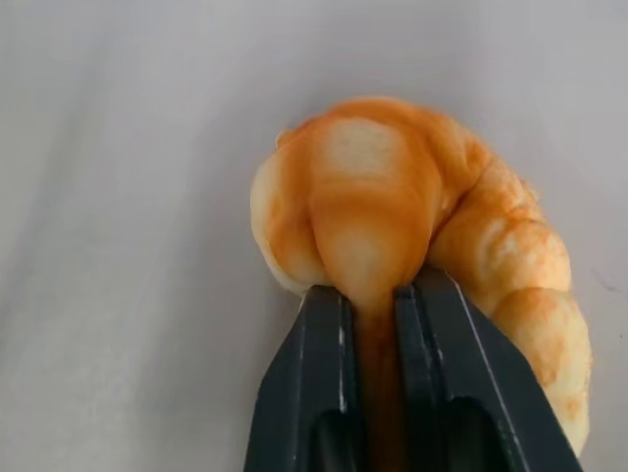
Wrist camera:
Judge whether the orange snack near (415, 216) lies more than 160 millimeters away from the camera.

No

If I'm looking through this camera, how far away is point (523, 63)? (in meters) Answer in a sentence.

From the viewpoint of this photo, point (523, 63) is 0.132 meters away.

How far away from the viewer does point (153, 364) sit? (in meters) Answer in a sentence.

Point (153, 364) has a depth from the camera of 0.112 meters.

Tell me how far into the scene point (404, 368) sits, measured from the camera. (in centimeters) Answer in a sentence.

The distance between the lens and point (404, 368) is 6.4 centimeters.

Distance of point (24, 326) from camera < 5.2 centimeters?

No

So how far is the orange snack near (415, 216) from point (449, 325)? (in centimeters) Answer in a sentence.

The straight-line distance between the orange snack near (415, 216) and point (449, 325) is 2.1 centimeters.

